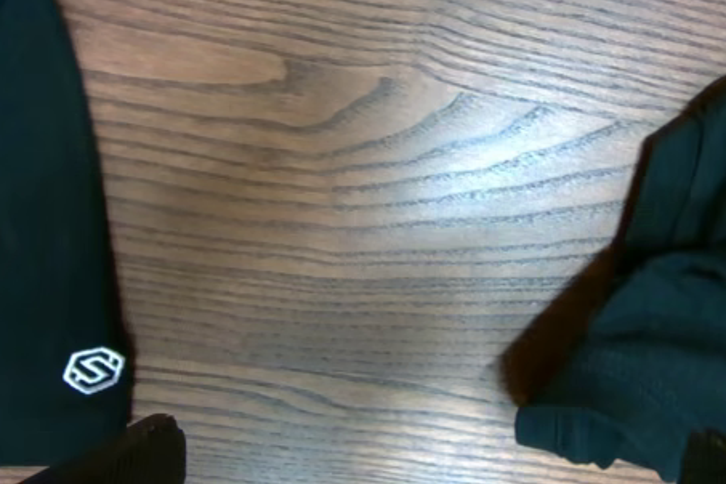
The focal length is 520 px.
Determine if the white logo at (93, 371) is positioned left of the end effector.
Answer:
yes
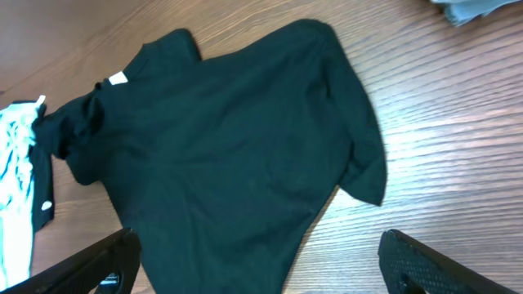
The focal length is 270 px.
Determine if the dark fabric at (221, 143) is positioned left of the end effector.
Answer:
yes
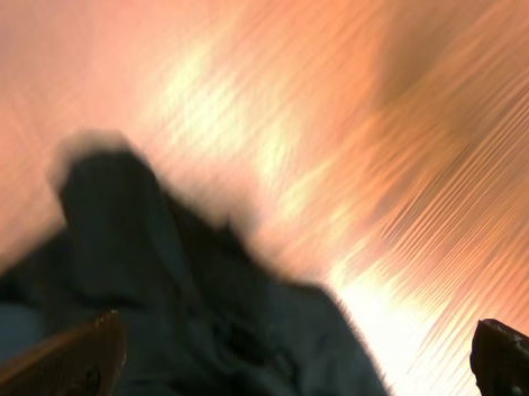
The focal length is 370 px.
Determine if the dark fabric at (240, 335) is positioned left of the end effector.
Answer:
yes
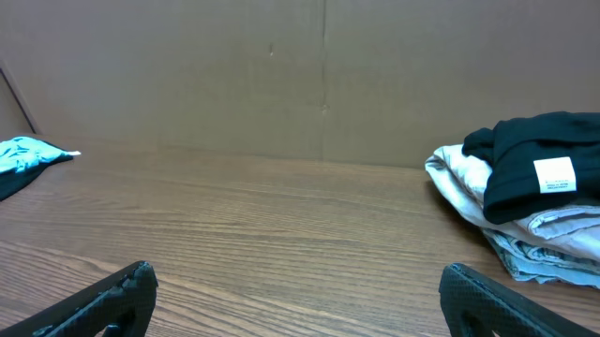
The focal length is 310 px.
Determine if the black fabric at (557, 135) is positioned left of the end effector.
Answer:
no
